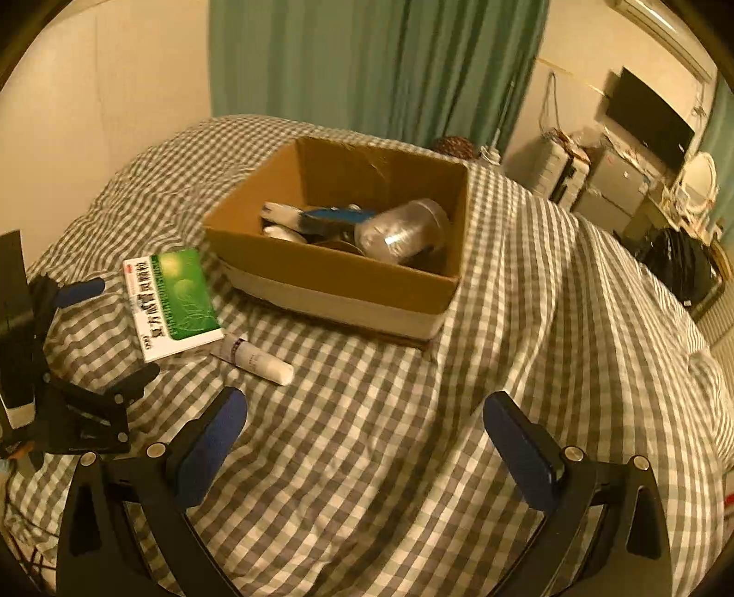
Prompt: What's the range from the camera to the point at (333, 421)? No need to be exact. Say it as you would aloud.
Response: two hundred sixteen millimetres

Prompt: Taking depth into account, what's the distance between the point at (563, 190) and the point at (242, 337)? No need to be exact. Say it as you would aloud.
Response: one thousand seven hundred seventy-two millimetres

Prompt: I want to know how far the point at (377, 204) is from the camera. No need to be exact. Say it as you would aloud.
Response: three hundred fifty-nine millimetres

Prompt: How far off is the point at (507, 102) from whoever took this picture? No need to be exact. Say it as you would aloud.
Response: one thousand four hundred seventy-six millimetres

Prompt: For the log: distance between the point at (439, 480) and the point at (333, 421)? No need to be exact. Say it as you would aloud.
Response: ninety-eight millimetres

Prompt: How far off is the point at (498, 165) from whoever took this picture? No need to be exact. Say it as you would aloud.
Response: one thousand three hundred twenty-two millimetres

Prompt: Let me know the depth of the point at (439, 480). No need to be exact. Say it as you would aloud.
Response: one hundred fifty-eight millimetres

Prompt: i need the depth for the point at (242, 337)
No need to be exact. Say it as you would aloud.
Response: two hundred sixty-eight millimetres

